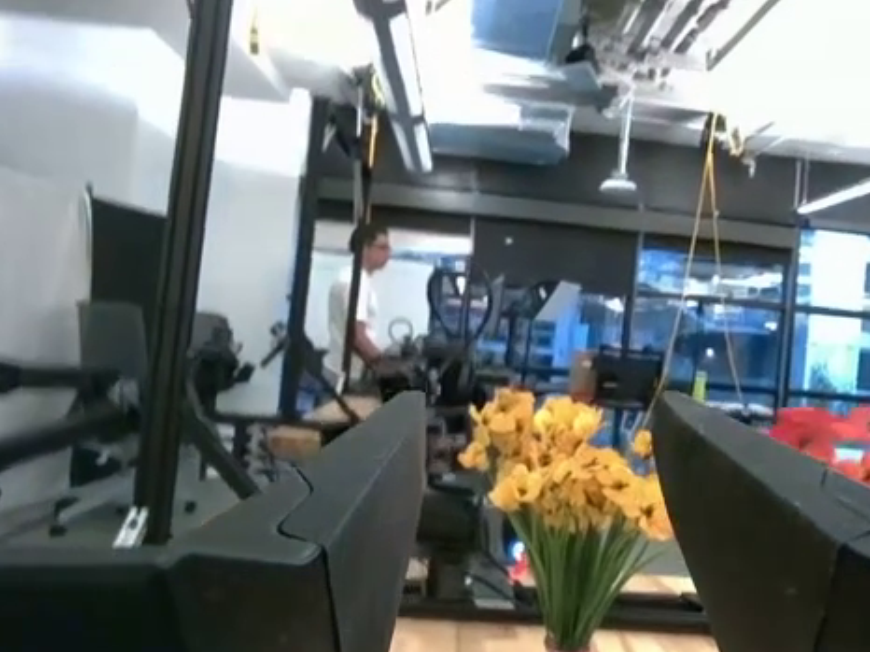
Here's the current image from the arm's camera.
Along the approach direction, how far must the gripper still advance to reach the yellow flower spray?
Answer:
The approach depth from the fingertips to the yellow flower spray is about 29.1 cm.
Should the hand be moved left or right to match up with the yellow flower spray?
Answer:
To center on the yellow flower spray, the arm must translate right.
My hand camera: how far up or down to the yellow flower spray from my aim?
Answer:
Looking through the wrist camera, the vertical separation between the gripper's forward line and the yellow flower spray is 24.5 cm down.
